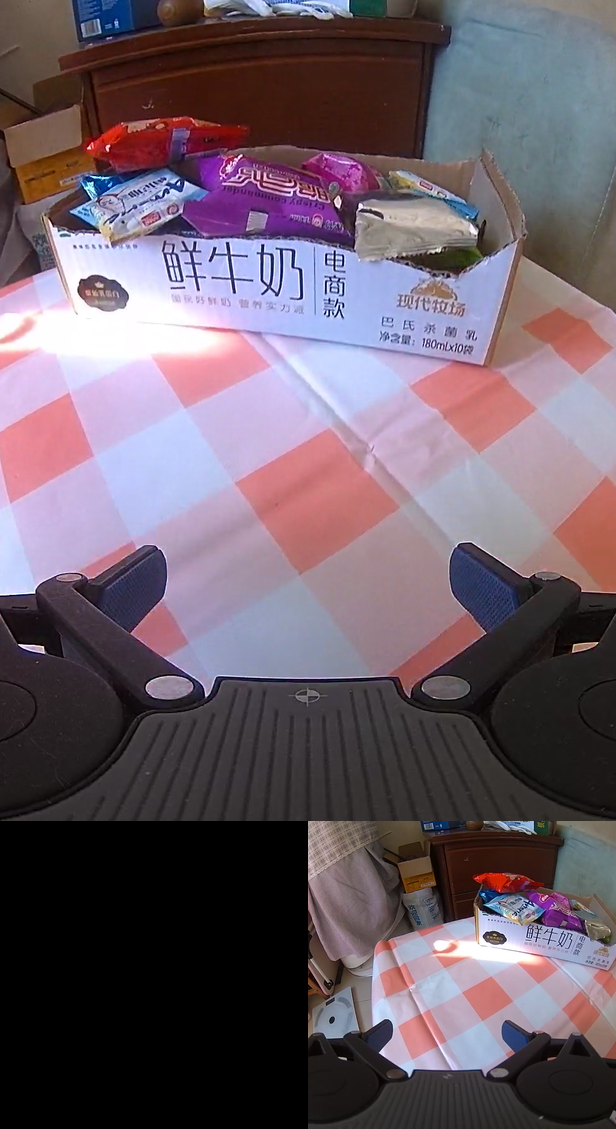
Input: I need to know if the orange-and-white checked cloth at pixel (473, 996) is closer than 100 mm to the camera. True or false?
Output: False
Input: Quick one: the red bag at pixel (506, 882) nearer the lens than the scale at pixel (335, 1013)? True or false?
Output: True
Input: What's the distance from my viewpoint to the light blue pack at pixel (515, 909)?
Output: 257 mm
